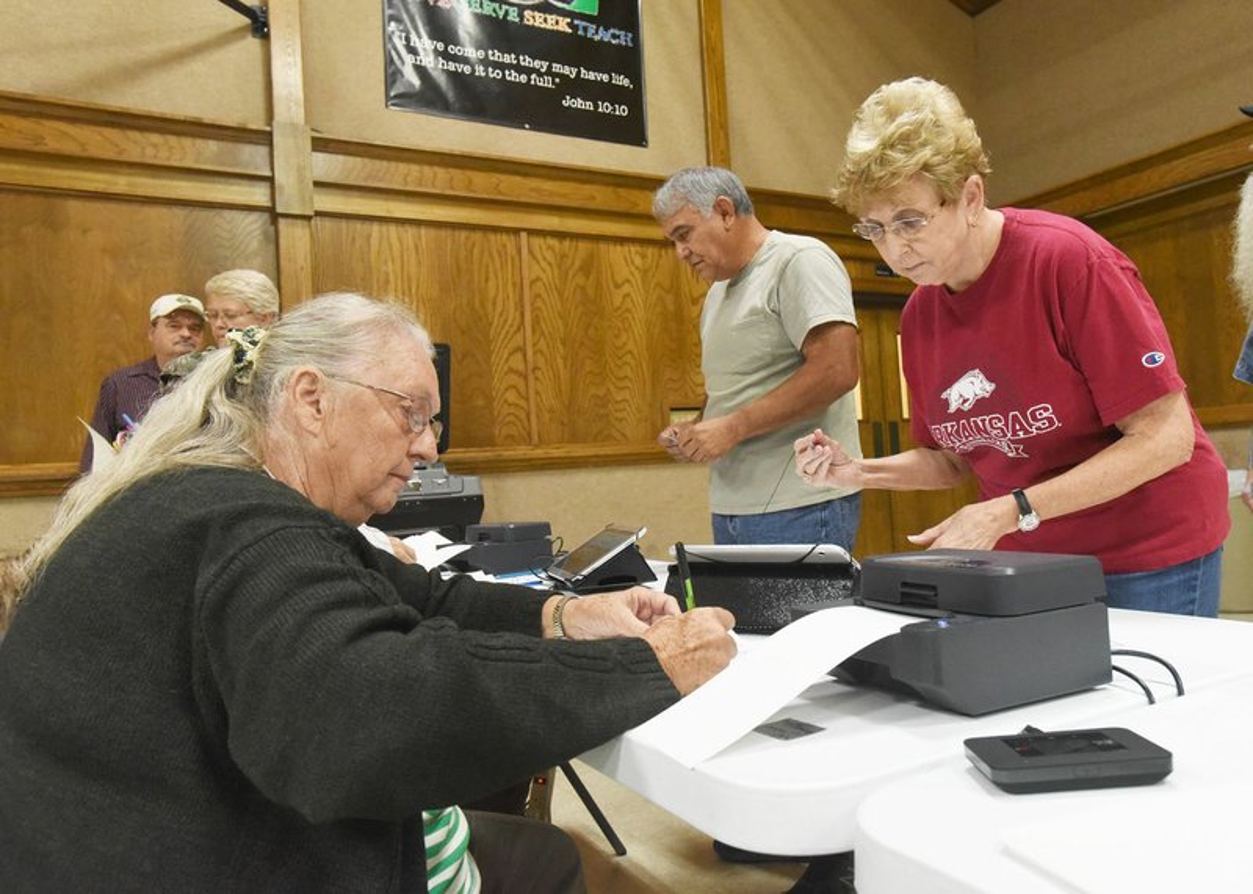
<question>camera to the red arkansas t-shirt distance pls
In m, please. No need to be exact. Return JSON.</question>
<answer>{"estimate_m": 1.8}</answer>
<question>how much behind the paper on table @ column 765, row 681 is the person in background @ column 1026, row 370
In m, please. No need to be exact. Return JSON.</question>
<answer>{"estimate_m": 0.6}</answer>
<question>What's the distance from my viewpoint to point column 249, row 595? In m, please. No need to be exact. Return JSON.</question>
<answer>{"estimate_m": 1.1}</answer>
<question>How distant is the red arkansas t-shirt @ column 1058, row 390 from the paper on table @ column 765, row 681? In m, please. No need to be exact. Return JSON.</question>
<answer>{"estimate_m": 0.8}</answer>
